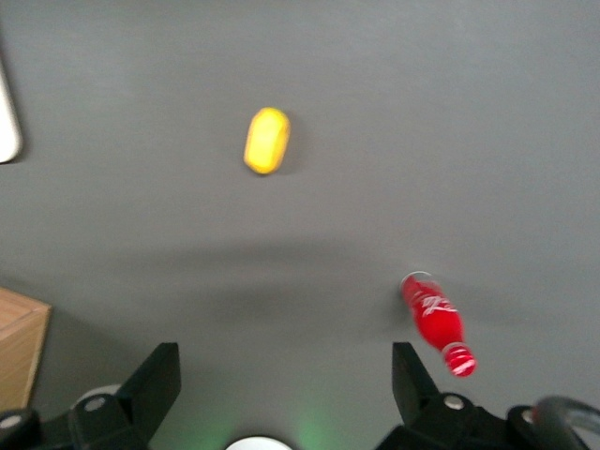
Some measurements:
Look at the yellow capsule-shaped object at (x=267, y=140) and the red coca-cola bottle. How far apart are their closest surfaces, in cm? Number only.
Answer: 24
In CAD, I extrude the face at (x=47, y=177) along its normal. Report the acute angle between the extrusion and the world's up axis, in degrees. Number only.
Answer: 0
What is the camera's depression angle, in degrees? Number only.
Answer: 75
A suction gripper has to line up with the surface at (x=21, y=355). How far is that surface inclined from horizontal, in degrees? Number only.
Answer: 90
